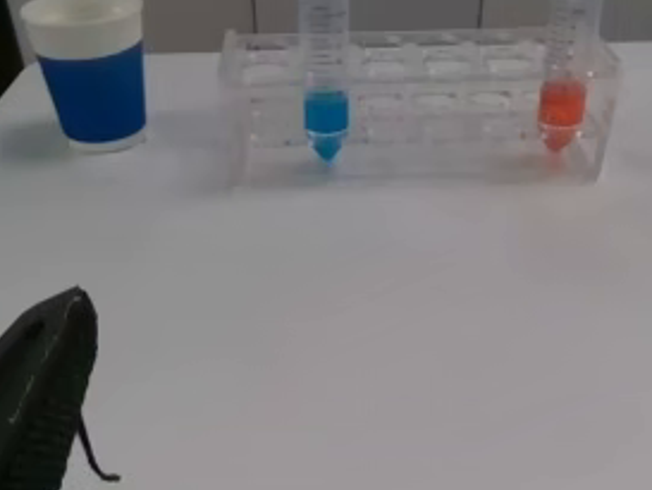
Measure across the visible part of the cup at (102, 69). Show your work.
True size ≈ 6.3 cm
Edge pixels: (43, 71), (141, 69)
Size in the image = sqrt((141 - 43)^2 + (71 - 69)^2) = 98 px
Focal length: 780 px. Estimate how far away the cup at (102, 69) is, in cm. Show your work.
Distance from the camera = focal length * true size / size in the image = 780 * 6.3 / 98 = 50.1 cm
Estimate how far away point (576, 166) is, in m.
0.490
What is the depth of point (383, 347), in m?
0.373
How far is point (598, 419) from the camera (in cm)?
33.4
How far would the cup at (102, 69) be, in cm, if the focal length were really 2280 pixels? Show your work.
Distance from the camera = focal length * true size / size in the image = 2280 * 6.3 / 98 = 146.6 cm
